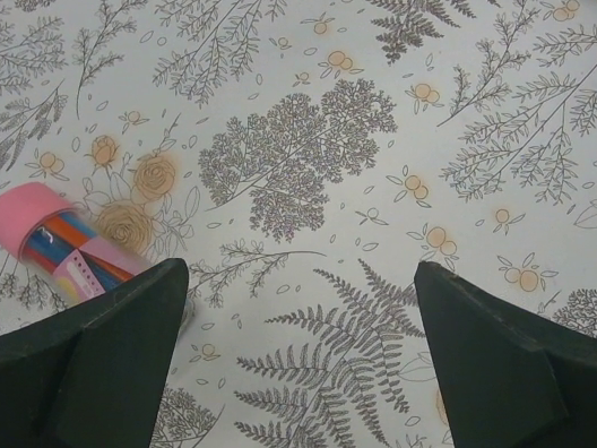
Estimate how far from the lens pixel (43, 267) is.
24.9 centimeters
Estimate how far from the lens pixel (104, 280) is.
23.8 centimeters
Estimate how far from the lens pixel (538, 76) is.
28.0 centimeters
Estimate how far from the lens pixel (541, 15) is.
28.5 centimeters
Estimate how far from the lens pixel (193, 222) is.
28.3 centimeters
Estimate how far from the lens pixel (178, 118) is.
29.1 centimeters
